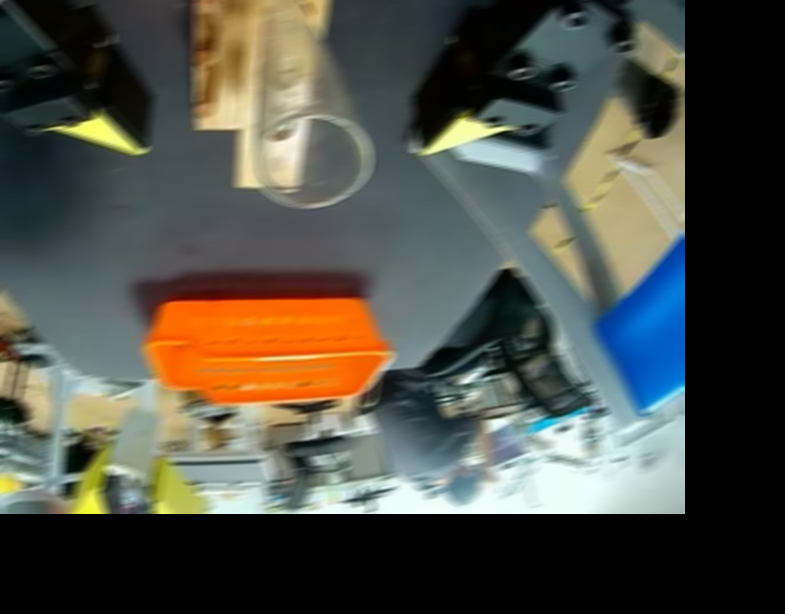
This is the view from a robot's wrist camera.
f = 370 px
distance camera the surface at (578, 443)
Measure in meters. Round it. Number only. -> 2.4
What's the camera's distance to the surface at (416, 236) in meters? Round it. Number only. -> 0.4
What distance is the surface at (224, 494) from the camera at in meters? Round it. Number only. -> 2.9
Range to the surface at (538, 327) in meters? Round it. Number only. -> 1.2
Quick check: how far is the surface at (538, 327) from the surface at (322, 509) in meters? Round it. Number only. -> 4.3
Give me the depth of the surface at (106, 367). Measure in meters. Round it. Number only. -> 0.5
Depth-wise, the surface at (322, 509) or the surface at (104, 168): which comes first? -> surface at (104, 168)
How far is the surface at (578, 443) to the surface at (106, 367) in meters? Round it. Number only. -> 3.4
